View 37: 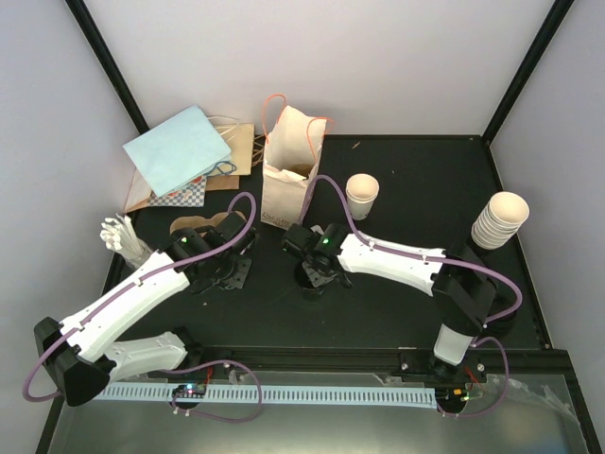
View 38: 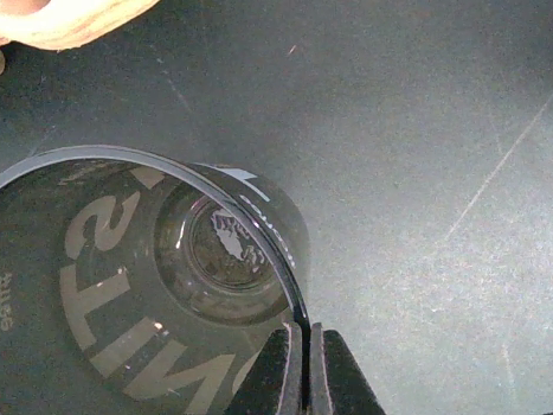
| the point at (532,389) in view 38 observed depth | 0.25 meters |
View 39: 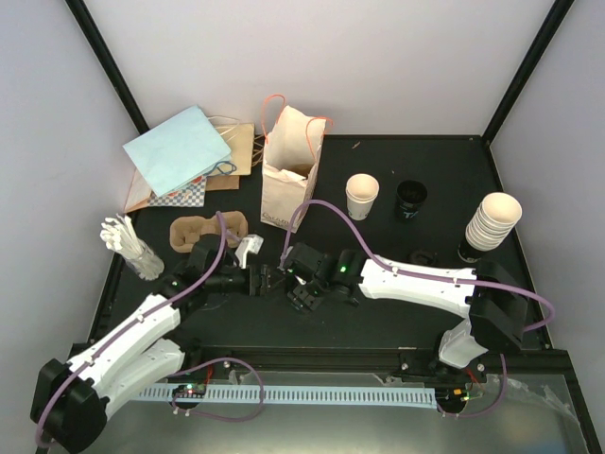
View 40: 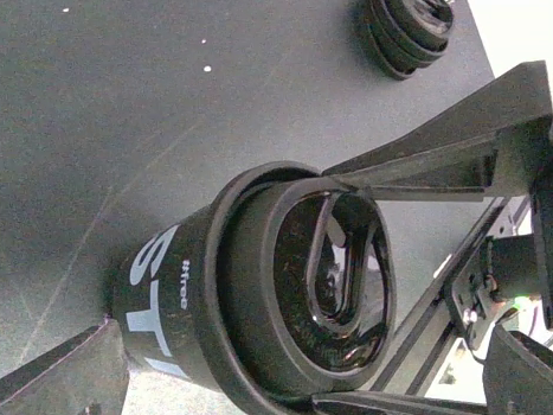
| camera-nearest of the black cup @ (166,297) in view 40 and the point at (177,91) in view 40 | the black cup @ (166,297) in view 40 |
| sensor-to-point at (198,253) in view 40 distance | 0.14 meters |
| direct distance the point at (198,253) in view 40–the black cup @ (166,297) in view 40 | 0.02 meters |
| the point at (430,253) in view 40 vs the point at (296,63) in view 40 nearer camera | the point at (296,63) in view 40 |
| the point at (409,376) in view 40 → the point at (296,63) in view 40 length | 0.25 meters |
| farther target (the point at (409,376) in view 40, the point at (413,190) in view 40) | the point at (409,376) in view 40 |
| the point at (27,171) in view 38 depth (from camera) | 0.10 meters |
